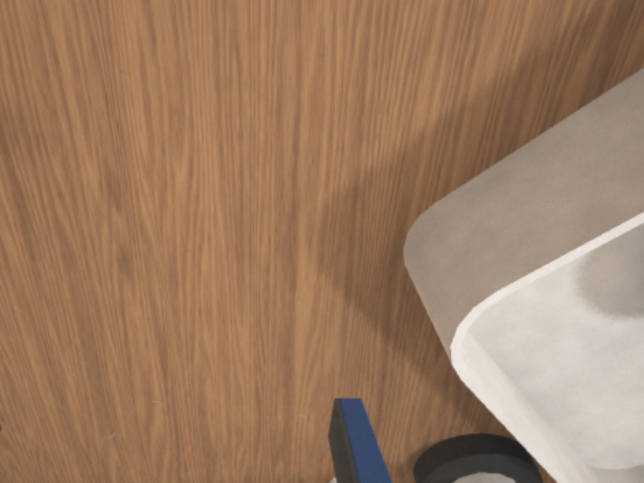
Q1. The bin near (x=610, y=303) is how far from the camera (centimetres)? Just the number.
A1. 33.7

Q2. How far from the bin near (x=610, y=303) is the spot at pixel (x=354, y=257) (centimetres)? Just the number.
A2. 15.9

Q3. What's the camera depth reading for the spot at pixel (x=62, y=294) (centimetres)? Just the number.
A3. 29.3

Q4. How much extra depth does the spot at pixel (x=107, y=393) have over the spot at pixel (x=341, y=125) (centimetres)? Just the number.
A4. 8.9

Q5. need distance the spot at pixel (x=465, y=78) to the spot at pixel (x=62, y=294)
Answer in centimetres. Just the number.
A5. 27.5

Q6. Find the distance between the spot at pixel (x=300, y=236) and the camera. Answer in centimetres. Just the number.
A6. 29.0

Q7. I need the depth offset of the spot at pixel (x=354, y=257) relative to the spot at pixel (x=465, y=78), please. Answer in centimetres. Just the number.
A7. 5.0

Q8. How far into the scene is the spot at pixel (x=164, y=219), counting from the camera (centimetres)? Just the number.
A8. 27.3

